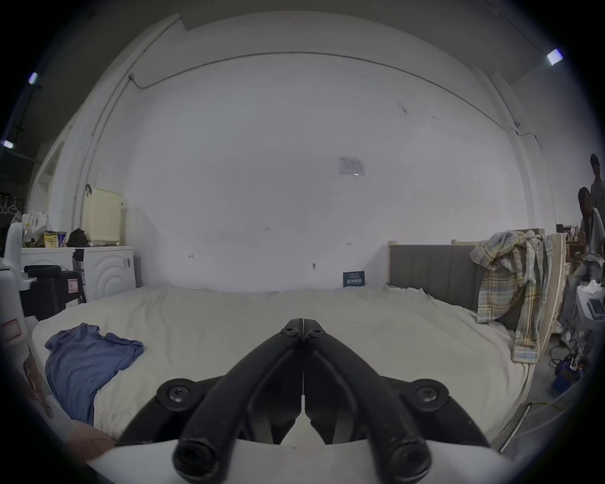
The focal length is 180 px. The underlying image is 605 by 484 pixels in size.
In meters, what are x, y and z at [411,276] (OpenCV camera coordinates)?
(0.653, 0.204, 0.939)

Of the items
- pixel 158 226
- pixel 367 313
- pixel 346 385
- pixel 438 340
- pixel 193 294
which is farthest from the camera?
pixel 158 226

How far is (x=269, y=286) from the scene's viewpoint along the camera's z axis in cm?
128.0

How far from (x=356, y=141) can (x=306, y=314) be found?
141.0 centimetres

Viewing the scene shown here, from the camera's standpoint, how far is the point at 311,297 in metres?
1.033

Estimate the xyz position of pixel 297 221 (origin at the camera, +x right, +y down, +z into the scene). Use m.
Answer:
(-0.036, -0.152, 1.309)

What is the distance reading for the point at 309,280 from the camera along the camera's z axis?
129.8 cm

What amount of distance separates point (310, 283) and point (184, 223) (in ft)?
3.707

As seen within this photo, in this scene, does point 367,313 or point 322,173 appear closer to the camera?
point 367,313

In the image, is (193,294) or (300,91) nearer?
(193,294)

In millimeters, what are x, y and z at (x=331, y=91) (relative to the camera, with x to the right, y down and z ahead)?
(284, -1498, 1352)

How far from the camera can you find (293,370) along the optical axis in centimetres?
7.6

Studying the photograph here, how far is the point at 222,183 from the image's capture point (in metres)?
1.285

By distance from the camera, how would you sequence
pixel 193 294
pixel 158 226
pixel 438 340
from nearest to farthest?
1. pixel 438 340
2. pixel 193 294
3. pixel 158 226

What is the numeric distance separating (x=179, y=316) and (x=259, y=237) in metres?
0.780

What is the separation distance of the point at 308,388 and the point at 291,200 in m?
1.296

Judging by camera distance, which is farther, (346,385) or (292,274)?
(292,274)

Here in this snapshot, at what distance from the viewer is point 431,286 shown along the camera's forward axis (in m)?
0.733

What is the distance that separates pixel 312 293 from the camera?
1.142 m

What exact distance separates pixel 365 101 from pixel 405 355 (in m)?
2.020

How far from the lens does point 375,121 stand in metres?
1.359

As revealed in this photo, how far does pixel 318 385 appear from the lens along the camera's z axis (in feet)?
0.226

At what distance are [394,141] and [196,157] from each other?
179.9cm
